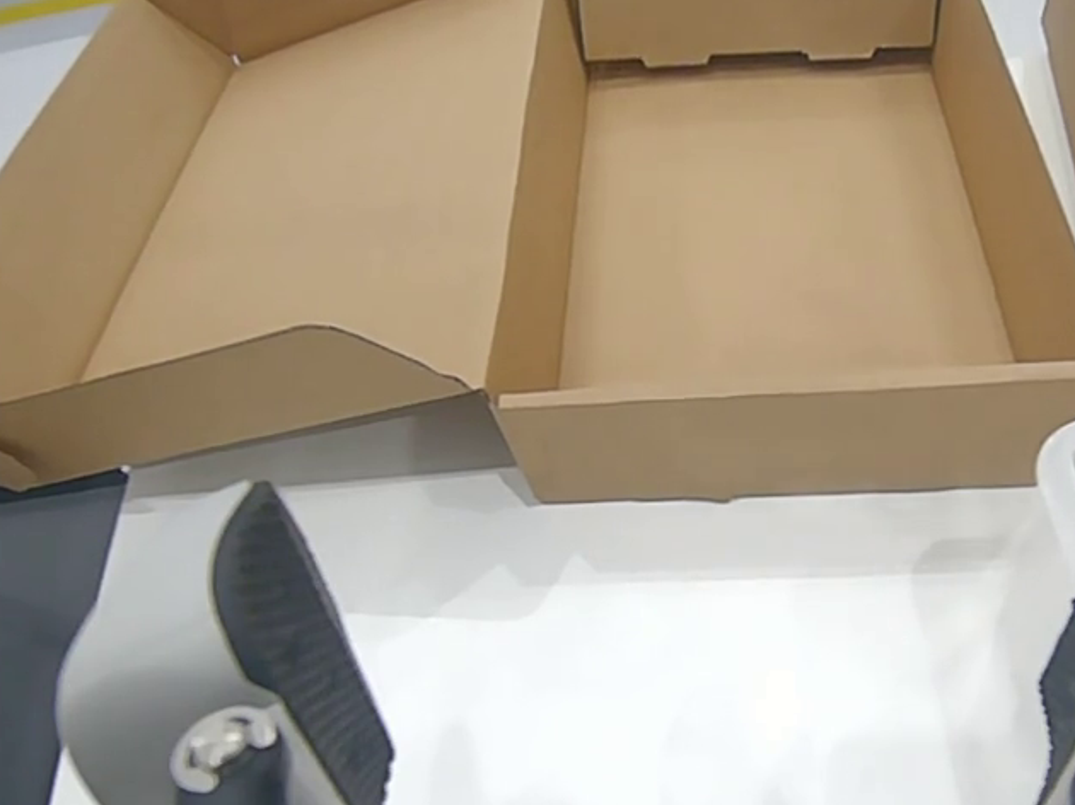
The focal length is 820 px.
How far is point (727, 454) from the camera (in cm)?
30.1
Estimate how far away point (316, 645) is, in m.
0.104
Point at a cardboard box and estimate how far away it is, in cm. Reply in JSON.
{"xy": [720, 205], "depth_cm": 40.4}
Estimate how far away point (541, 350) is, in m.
0.339
